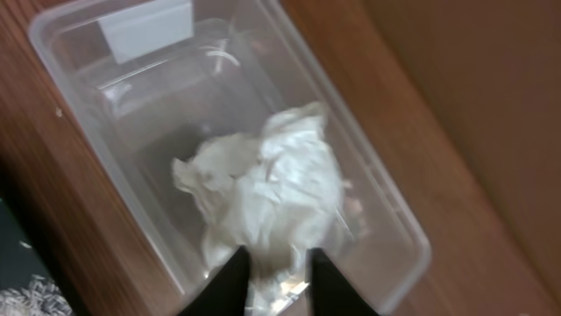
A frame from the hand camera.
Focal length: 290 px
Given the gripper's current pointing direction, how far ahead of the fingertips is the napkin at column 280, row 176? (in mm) around 27 mm
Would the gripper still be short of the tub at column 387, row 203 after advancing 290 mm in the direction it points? no
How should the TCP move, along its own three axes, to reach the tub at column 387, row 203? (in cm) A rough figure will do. 9 cm right, 7 cm down, 14 cm forward
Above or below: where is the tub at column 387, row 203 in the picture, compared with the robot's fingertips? above
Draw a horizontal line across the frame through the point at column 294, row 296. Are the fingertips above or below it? above
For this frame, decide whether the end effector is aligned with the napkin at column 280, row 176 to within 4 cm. yes
